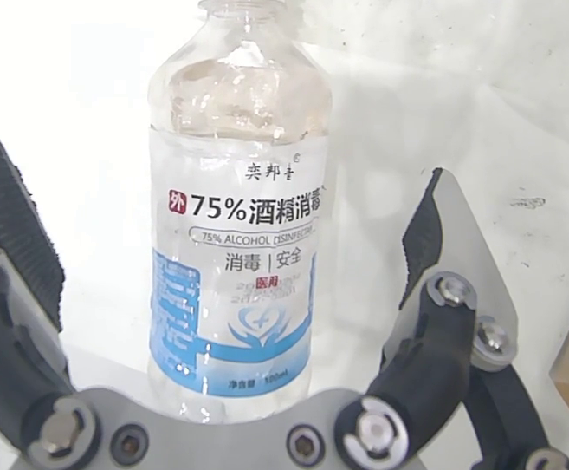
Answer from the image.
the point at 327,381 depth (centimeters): 22.8
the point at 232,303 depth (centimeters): 14.0
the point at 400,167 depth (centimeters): 18.2
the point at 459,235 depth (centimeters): 11.4
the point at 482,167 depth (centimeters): 17.9
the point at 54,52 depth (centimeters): 17.4
